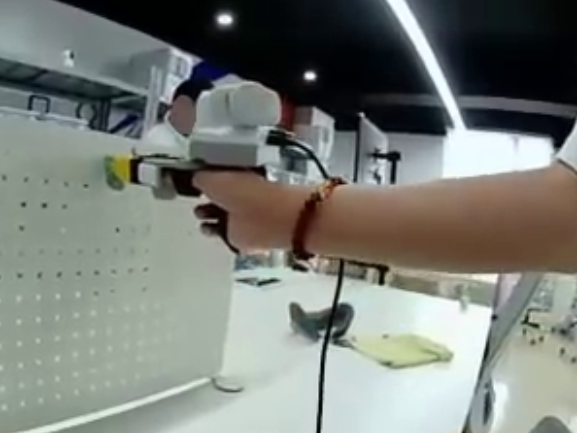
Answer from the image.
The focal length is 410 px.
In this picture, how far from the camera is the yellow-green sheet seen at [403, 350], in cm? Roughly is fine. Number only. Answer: 95
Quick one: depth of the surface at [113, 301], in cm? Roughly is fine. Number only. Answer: 47
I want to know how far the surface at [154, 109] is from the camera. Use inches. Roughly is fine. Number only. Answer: 107
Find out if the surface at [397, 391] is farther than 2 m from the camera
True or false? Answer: false
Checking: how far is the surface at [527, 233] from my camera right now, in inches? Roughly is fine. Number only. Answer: 10
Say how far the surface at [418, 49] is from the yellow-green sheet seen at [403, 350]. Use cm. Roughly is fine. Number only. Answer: 300
